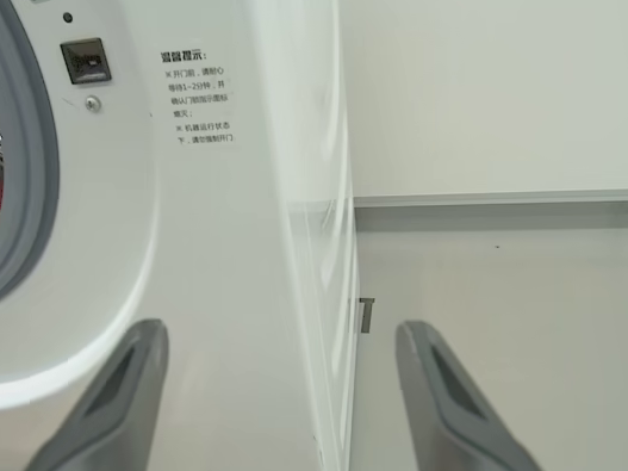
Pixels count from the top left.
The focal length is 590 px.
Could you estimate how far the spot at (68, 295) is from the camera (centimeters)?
37.4

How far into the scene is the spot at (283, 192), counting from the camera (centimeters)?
31.3

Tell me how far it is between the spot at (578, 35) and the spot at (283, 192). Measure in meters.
0.655

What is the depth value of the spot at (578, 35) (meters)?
0.820

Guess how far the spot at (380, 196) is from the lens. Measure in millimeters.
967

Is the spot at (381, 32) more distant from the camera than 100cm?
no

